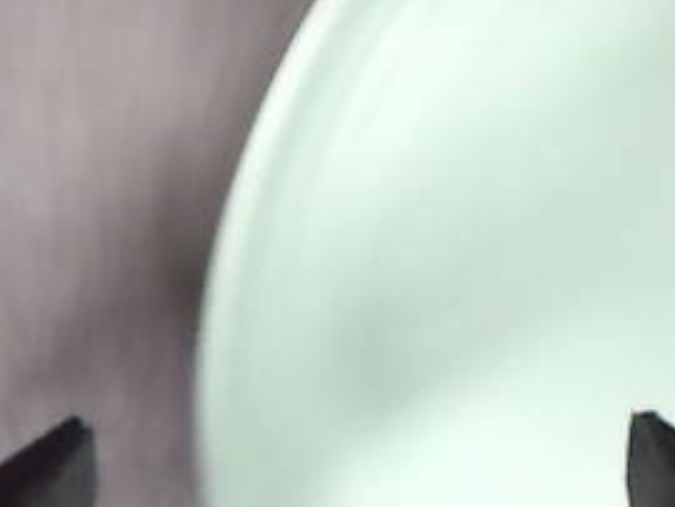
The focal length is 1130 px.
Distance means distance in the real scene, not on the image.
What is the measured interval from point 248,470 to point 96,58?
2.48 inches

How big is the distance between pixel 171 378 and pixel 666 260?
0.263 feet

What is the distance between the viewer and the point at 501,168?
0.551 feet

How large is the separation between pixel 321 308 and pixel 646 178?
55mm

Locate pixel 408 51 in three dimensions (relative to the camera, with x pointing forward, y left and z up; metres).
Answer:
(0.153, -0.010, 0.028)

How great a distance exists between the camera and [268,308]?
0.529 ft

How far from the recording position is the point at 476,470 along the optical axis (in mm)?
183

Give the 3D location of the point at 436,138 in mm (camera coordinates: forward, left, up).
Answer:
(163, -14, 17)

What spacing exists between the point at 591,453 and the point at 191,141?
0.08m

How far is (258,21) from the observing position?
157 mm

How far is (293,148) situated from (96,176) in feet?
0.10

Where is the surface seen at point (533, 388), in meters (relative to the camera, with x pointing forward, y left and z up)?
(0.181, -0.031, -0.021)

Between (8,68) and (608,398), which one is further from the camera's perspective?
(608,398)

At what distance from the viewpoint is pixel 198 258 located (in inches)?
6.57

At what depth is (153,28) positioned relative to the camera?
0.505 ft

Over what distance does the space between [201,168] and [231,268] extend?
1.9 cm

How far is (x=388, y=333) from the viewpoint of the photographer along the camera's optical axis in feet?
0.56

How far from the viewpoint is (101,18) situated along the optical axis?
15.2cm

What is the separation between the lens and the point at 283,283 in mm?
161
